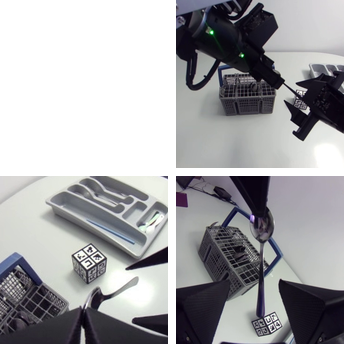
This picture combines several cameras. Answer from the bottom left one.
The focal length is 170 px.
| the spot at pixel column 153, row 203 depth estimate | 55 cm. |
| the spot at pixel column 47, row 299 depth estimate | 28 cm. |
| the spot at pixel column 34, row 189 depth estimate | 71 cm. |
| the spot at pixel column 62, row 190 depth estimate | 58 cm. |
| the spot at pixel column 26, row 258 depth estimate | 48 cm. |
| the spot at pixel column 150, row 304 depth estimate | 39 cm. |
